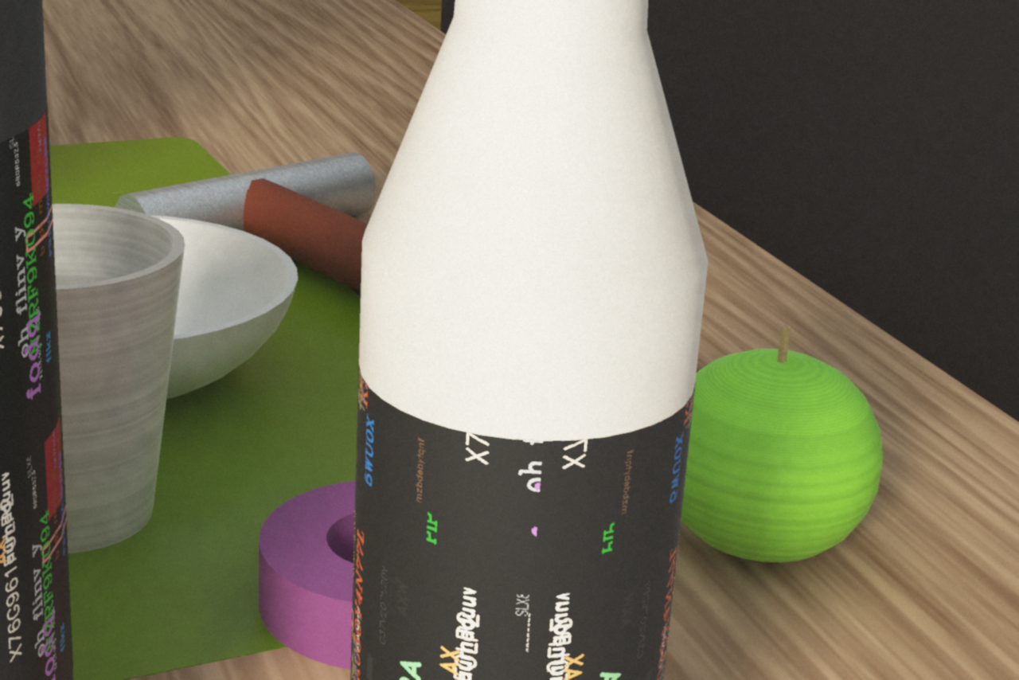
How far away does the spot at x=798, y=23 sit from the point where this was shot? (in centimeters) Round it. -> 103 cm
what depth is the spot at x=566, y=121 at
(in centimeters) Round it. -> 27 cm
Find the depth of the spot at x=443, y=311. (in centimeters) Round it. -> 28 cm
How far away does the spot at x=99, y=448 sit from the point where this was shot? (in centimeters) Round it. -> 45 cm
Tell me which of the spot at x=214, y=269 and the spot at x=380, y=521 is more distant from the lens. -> the spot at x=214, y=269
